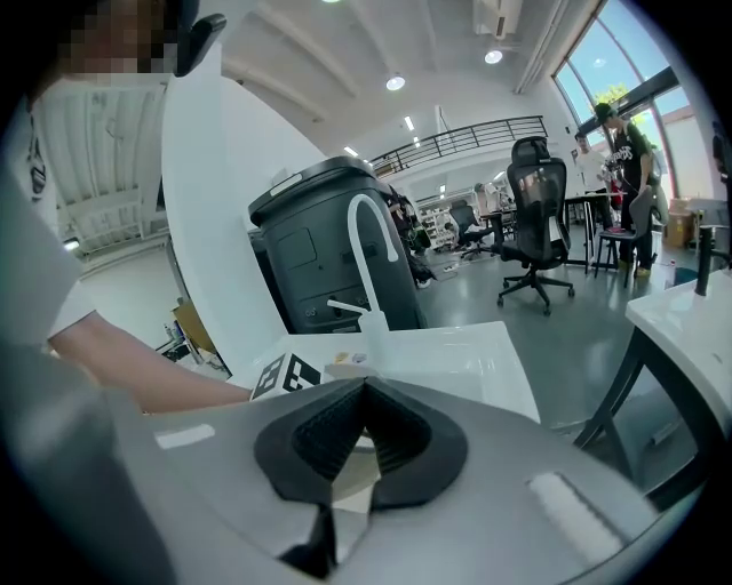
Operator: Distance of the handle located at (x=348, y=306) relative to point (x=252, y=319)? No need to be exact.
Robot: 43cm
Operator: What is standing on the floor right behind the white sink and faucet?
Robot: A large dark lidded bin is standing behind the sink.
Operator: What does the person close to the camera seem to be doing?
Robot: Working with a gripper at a sink
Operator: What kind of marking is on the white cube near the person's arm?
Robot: Black-and-white square marker patterns
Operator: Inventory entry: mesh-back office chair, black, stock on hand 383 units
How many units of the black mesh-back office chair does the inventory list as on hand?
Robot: The inventory lists 383 units on hand.
